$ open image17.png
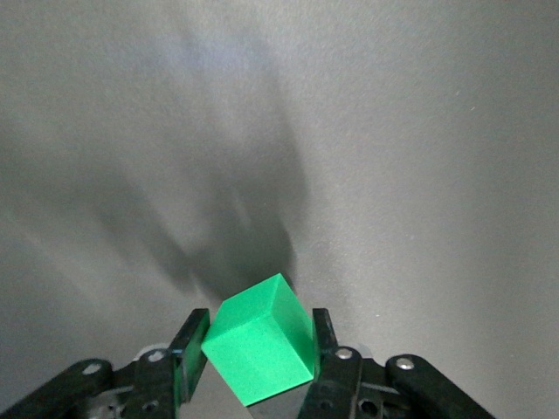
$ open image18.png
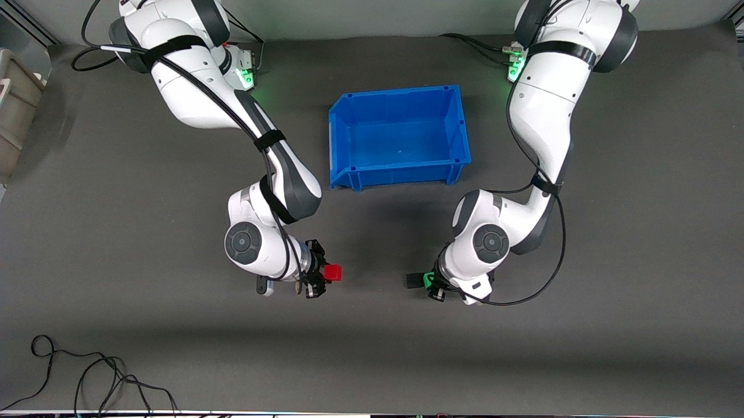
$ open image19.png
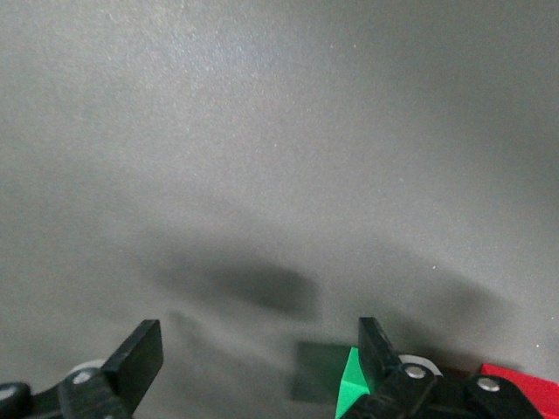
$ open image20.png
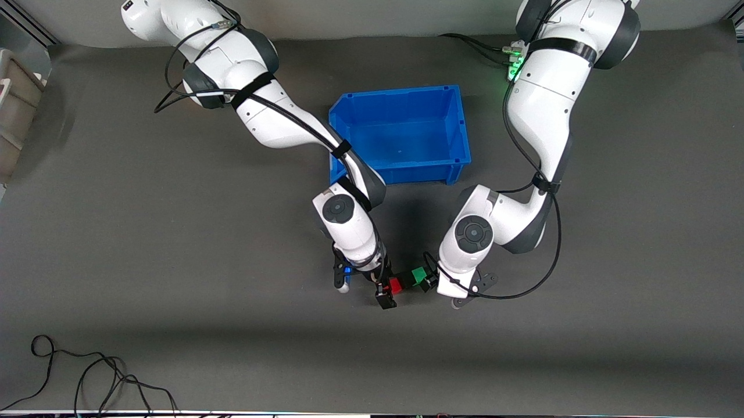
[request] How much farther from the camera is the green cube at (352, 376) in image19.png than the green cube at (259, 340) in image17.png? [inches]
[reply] 0.9 inches
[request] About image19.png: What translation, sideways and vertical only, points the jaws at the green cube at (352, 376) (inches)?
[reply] 1.7 inches to the right and 0.5 inches down
